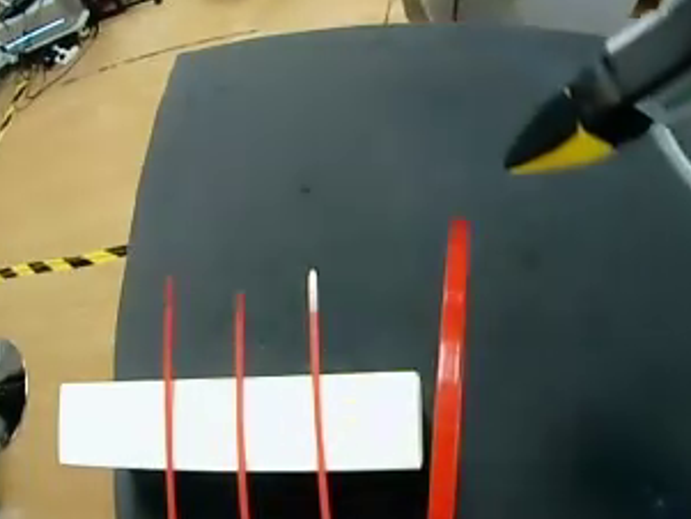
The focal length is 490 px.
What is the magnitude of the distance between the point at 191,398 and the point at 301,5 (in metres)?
1.894

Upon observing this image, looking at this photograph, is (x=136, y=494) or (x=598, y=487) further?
(x=136, y=494)

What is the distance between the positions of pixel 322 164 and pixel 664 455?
44.5cm

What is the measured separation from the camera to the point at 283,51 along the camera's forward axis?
589mm

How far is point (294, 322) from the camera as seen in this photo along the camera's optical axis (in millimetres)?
441

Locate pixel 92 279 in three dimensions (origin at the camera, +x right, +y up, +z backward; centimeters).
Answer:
(-81.0, -2.1, -141.2)

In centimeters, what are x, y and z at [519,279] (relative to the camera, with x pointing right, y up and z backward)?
(16.1, -1.5, -43.2)

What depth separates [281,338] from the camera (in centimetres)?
43.6

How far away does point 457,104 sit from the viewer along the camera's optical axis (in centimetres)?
52.2

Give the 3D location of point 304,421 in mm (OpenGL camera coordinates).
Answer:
(-28, -101, -298)

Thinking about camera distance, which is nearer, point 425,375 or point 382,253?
point 425,375

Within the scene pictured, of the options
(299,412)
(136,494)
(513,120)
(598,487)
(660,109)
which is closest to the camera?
(660,109)

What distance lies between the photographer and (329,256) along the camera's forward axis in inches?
18.22

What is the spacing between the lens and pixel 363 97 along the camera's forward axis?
539 millimetres

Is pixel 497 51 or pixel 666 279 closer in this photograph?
pixel 666 279

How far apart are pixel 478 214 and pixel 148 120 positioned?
1543 mm

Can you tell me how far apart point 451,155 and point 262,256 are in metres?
0.216

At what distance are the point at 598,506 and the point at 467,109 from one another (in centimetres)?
43.2

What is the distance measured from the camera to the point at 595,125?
163mm

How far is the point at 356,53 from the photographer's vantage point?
572mm

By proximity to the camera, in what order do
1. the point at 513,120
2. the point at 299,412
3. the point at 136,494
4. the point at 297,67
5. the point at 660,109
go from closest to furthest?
the point at 660,109 < the point at 299,412 < the point at 136,494 < the point at 513,120 < the point at 297,67

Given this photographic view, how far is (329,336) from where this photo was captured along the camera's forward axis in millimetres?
432

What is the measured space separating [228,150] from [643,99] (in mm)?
456
